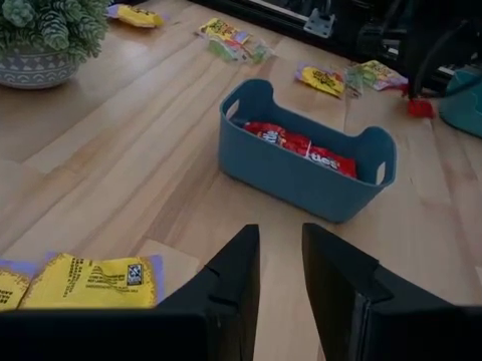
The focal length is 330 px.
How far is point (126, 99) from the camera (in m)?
0.347
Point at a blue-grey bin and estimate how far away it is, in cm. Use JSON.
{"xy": [304, 184], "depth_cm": 26.8}
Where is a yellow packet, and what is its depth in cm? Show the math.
Position in the image: (79, 282)
Endpoints: (33, 280), (162, 280)
Size in pixels = 162 - 33 = 129 px
True size: about 7.2 cm
Depth = focal length * true size / size in pixels = 330 * 7.2 / 129 = 18.4 cm
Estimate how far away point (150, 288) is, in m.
0.199
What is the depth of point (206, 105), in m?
0.377
